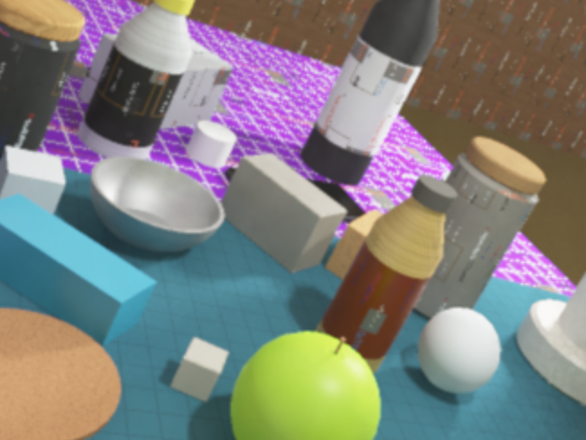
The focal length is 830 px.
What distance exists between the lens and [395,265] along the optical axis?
55.9 centimetres

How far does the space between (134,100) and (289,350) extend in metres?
0.325

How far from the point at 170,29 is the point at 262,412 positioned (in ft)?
1.195

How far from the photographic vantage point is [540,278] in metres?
0.918

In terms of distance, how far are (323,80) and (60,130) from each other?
58.1 centimetres

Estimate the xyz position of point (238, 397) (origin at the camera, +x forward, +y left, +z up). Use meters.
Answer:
(0.460, 0.028, -0.094)

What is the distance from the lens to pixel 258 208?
27.36 inches

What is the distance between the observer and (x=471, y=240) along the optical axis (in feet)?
2.217

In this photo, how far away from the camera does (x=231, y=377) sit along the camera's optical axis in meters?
0.538

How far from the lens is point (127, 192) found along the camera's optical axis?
660mm

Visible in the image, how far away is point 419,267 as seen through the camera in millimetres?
560

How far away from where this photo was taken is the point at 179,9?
687 mm

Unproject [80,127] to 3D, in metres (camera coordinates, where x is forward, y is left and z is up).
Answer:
(0.739, 0.182, 0.081)

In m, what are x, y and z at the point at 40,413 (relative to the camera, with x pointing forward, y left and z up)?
(0.445, 0.124, -0.096)

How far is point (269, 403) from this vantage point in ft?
1.452
